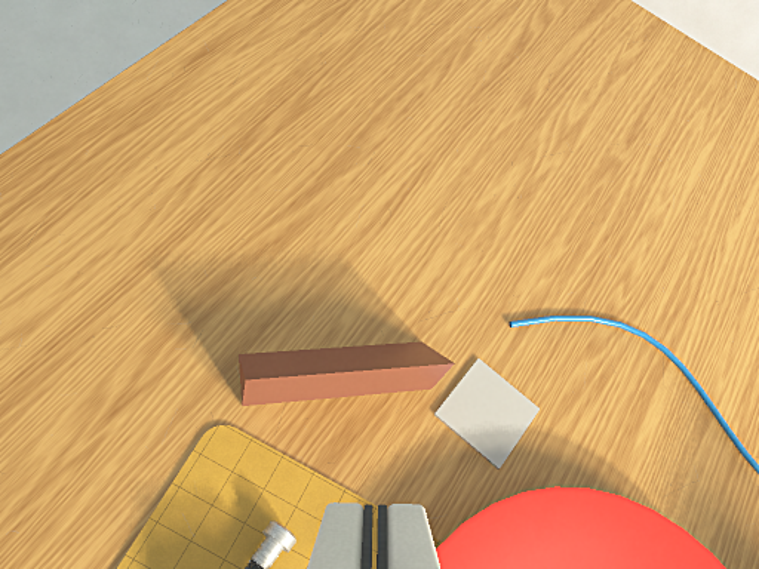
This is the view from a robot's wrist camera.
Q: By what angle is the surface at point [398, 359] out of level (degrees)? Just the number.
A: 54
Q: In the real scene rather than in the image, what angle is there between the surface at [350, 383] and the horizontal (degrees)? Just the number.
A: 90
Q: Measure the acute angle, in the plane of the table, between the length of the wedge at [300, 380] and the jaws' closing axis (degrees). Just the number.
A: 10
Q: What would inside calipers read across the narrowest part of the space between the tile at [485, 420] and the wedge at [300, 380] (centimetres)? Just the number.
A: 1.0
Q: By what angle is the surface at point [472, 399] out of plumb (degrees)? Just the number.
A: 90
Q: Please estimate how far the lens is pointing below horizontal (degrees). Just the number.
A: 59
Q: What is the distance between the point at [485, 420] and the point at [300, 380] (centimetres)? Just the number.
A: 11.4
